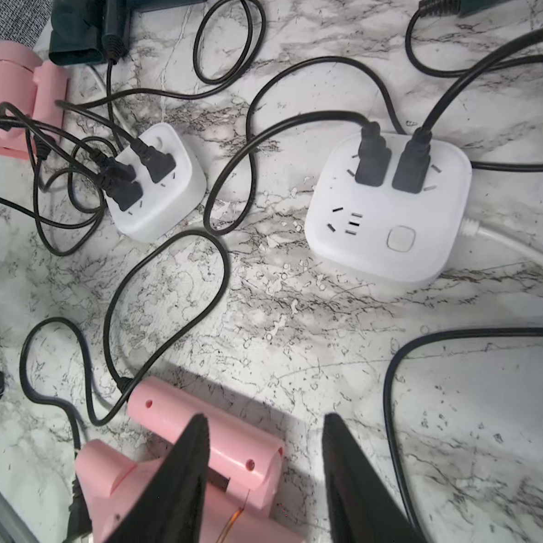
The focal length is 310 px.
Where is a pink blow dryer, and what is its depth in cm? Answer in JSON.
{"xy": [245, 449], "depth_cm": 19.9}
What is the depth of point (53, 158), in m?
0.43
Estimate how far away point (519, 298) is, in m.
0.20
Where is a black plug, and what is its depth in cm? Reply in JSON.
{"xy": [413, 165], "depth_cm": 19.4}
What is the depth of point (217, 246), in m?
0.28
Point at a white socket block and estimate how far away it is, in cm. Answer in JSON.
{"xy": [172, 197], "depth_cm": 28.8}
